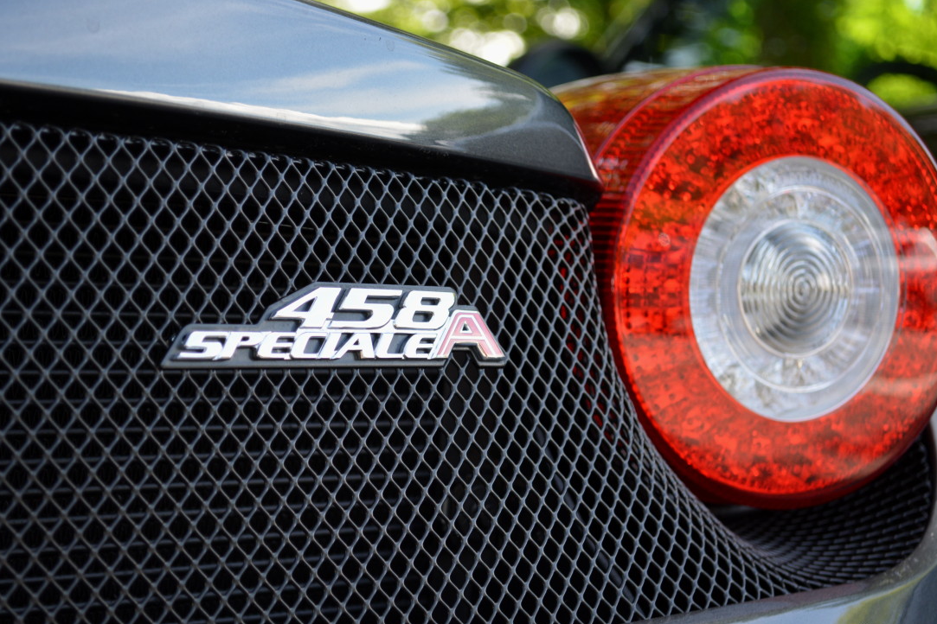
The estimated width of the clear inner lens at (x=793, y=289) is 0.124 metres.
The chrome badge at (x=343, y=333) sits 0.625 metres from the camera.
Relative to the camera, the clear inner lens at (x=793, y=289) sits at a depth of 0.710 metres.
